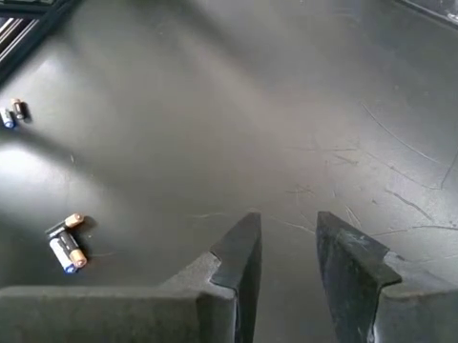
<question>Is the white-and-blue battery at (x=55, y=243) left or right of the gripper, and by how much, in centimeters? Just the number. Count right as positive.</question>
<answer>-19.9</answer>
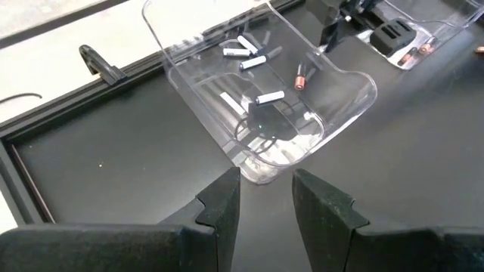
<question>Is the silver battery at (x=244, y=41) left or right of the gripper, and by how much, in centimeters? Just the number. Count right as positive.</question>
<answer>-1.0</answer>
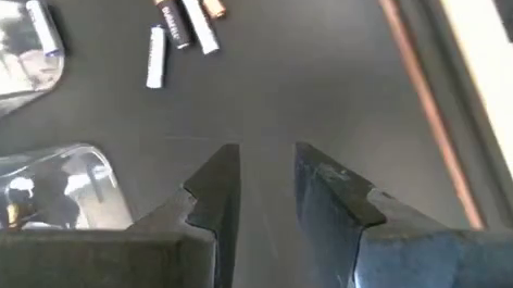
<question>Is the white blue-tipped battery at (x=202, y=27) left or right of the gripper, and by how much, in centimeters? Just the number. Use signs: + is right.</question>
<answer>-2.8</answer>
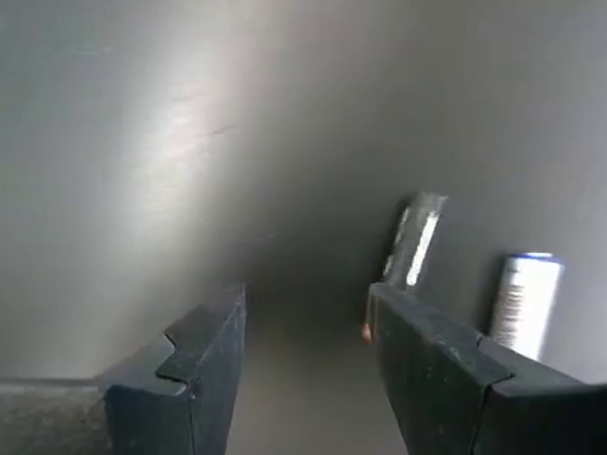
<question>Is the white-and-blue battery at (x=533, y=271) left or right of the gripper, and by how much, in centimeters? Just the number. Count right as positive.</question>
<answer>+6.2</answer>
